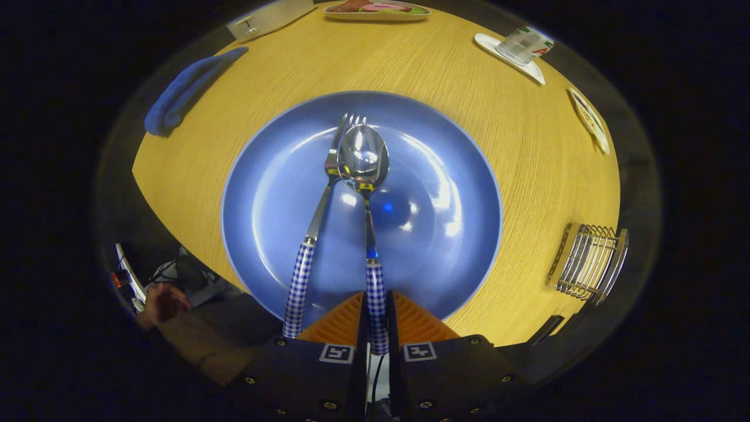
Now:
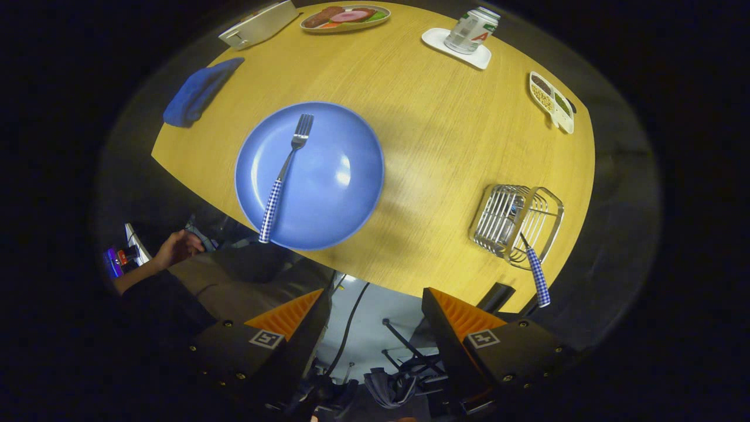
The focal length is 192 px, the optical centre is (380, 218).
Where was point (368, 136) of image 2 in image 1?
[473, 162]
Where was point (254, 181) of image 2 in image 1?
[260, 230]
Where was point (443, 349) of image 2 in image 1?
on the gripper
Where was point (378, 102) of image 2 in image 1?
[461, 109]
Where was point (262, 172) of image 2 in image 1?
[274, 214]
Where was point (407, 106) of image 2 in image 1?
[496, 120]
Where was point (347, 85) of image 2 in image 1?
[411, 79]
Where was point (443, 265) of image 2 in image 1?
[519, 319]
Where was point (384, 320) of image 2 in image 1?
hidden
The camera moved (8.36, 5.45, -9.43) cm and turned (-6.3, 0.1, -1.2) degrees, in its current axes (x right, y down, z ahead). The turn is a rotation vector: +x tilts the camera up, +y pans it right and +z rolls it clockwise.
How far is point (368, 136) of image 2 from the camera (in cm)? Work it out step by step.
In image 1: (473, 162)
Lens distortion: too large to triangulate
Depth by eye ~ 21.3 cm
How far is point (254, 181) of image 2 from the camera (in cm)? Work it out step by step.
In image 1: (260, 230)
Lens distortion: too large to triangulate
Depth by eye ~ 22.8 cm
